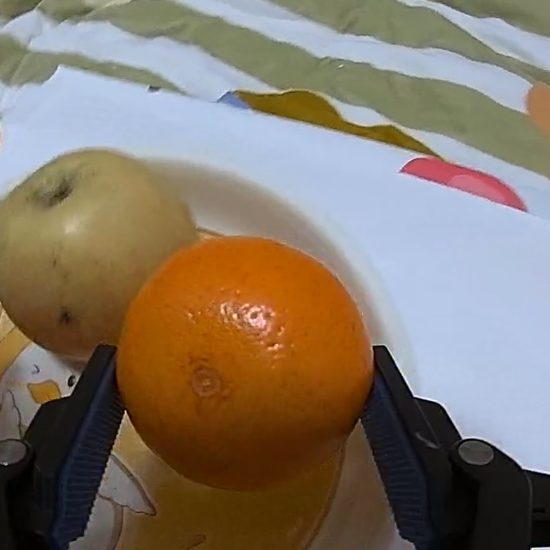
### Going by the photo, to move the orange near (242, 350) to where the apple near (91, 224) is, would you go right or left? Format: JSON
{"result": "left"}

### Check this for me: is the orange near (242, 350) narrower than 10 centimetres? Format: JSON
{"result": true}

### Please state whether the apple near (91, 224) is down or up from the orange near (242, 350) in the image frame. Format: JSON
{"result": "up"}

